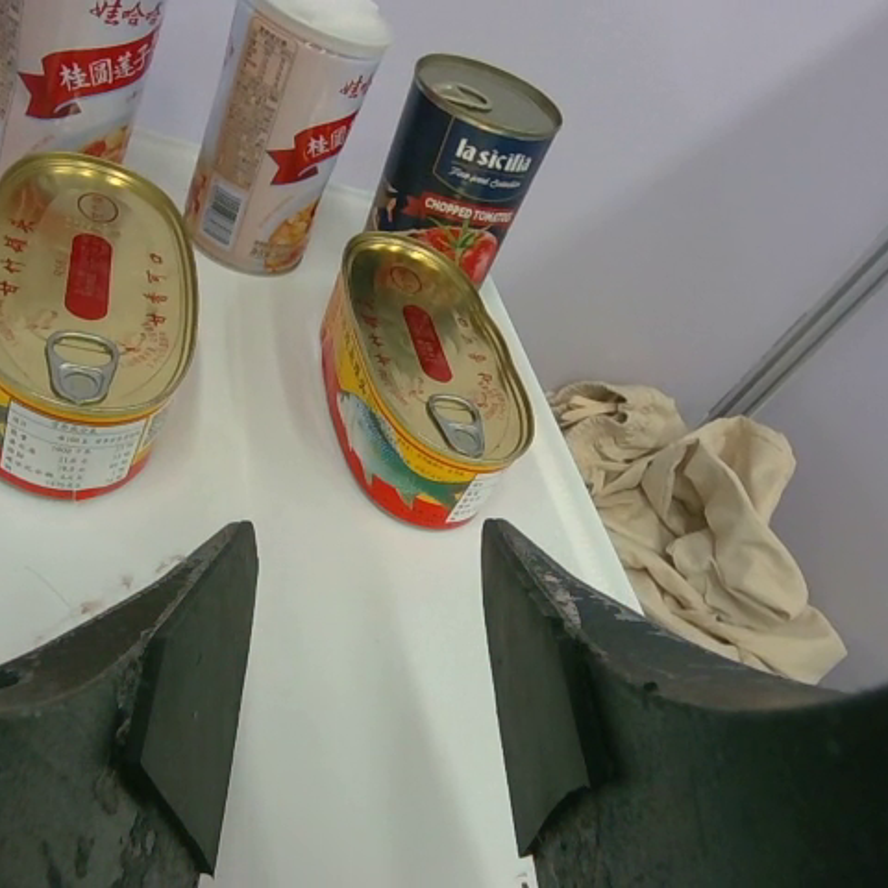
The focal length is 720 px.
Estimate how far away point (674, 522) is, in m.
0.791
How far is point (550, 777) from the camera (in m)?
0.090
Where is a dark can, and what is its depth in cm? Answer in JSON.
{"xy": [474, 134], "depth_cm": 32.1}
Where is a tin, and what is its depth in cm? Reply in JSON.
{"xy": [84, 287], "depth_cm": 24.4}
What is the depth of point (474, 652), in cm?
25.0
